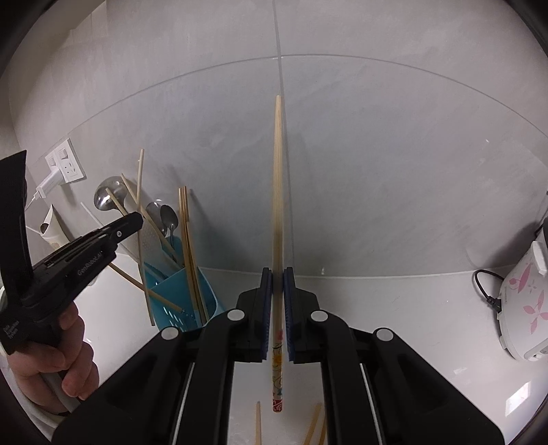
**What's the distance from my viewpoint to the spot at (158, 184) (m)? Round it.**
0.27

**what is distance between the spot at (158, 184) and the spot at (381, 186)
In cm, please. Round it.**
30

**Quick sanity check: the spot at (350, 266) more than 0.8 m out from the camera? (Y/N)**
N

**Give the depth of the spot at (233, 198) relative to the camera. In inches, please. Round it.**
11

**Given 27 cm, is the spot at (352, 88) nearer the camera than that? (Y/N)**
Y

